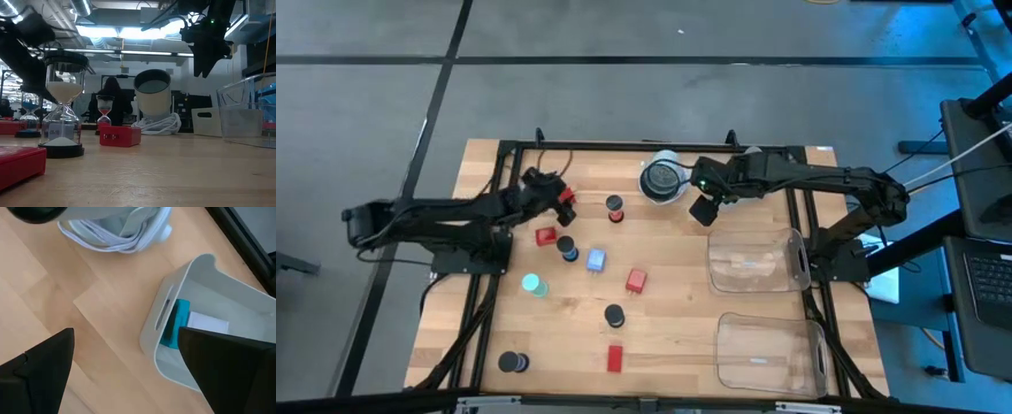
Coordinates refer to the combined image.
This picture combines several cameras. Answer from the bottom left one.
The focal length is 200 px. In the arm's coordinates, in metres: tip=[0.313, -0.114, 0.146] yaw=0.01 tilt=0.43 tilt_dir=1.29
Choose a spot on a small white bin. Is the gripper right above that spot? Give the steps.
Small white bin: pixel (245, 310)
Spot straight below the gripper: (102, 322)
Offset right in the image ≈ 0.218 m
Offset up in the image ≈ 0.017 m
Image right, in the arm's axes = (cos(yaw), sin(yaw)) = (cos(0.01), sin(0.01)) = (1.000, 0.010)
Image up, in the arm's axes = (-sin(yaw), cos(yaw)) = (-0.010, 1.000)
Move = offset right · image right + offset up · image up = 0.218 · (1.000, 0.010) + 0.017 · (-0.010, 1.000) = (0.218, 0.019) m
Target = tip + move = (0.313, -0.114) + (0.218, 0.019) = (0.531, -0.095) m
Distance to move = √(0.218² + 0.019²) = 0.219 m
Lined up (within 0.02 m)? 0.219 ≥ 0.02, so no
